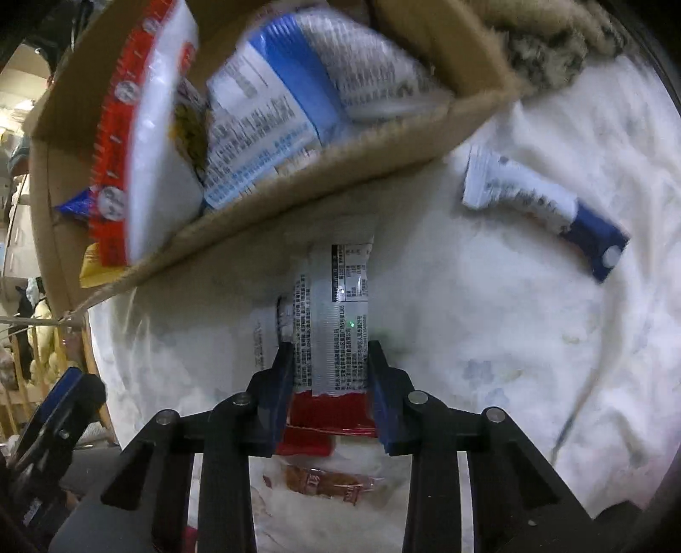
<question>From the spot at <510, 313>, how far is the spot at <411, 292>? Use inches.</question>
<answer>~2 inches</answer>
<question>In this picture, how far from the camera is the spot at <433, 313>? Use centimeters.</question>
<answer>~10 centimeters</answer>
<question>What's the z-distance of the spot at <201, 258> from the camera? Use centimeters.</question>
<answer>~15 centimeters</answer>
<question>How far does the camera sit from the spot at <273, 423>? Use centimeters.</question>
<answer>~7 centimeters</answer>
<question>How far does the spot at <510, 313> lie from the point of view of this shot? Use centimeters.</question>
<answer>~9 centimeters</answer>
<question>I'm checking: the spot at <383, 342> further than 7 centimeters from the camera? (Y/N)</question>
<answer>Y</answer>
